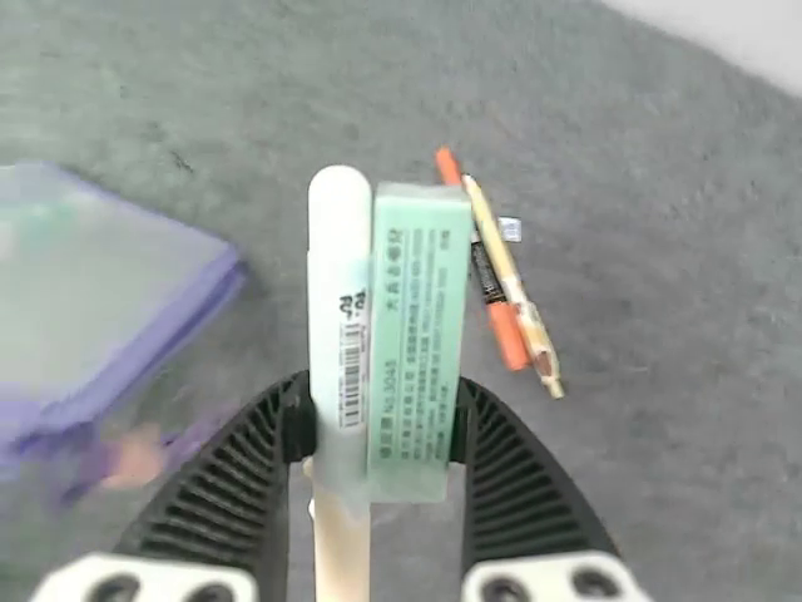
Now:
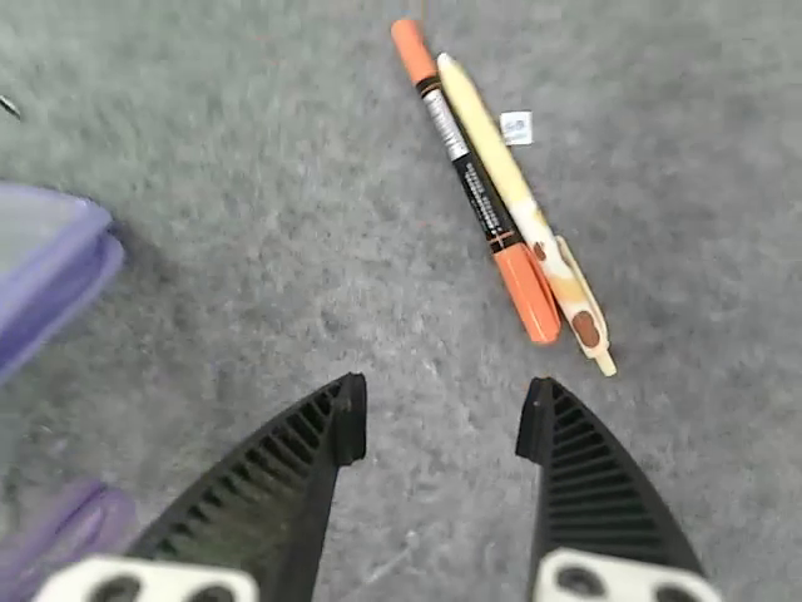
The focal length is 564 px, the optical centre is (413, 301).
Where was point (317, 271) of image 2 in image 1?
hidden
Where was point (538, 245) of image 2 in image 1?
[516, 304]
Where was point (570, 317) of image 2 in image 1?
[534, 355]
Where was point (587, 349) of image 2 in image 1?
[543, 377]
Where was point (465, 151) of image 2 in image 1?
[477, 239]
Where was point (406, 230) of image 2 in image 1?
hidden
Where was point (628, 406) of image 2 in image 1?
[568, 423]
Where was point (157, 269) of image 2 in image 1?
[261, 284]
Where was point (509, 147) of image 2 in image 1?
[506, 241]
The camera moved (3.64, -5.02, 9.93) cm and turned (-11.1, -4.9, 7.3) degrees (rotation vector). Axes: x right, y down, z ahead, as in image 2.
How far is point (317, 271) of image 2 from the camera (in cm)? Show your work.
Match in image 1: hidden, so can't triangulate
Estimated depth ≈ 22.7 cm
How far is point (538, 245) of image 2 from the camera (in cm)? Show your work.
Match in image 1: (516, 304)
Lens distortion: small
Without the rotation = (516, 304) rotated by (11.1, 4.9, -7.3) degrees = (562, 176)
Parallax in y = 176 - 245 = -69 px
Pixels from centre = 176 - 301 = -125 px
Depth = (focal length * move down - pixels from centre * move ahead) / parallax = (564 * (-5.02) - (-125) * 9.93) / (-69) = (-2831.28 - (-1241.25)) / (-69) = -1590.03 / (-69) = 23.0 cm
